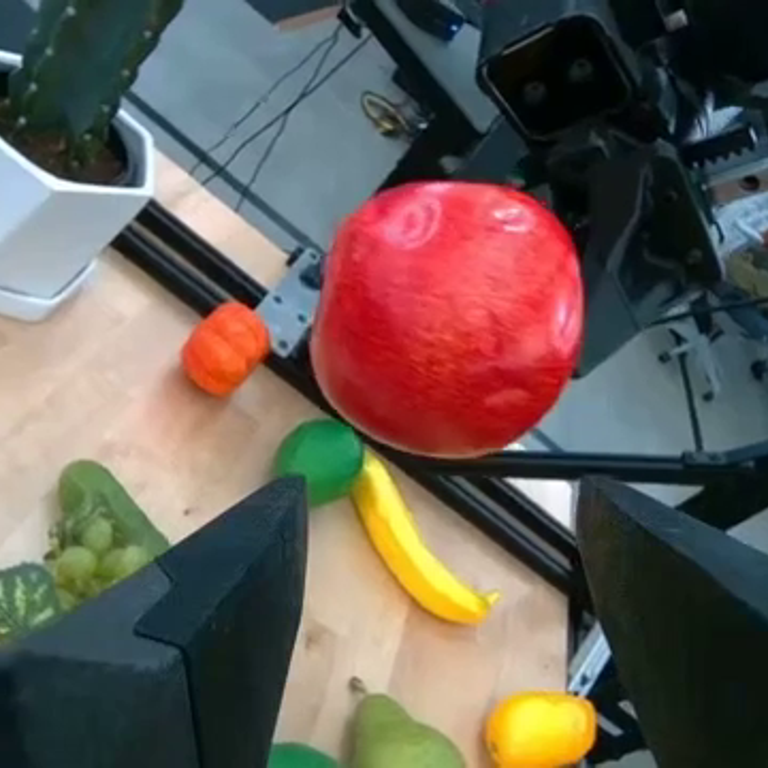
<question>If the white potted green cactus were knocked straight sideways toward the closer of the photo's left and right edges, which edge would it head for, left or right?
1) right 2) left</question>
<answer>2</answer>
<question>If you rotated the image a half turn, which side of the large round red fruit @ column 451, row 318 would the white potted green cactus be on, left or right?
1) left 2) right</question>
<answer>2</answer>
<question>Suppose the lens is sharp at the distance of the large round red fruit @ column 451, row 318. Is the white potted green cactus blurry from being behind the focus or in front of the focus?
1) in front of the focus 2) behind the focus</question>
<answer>2</answer>
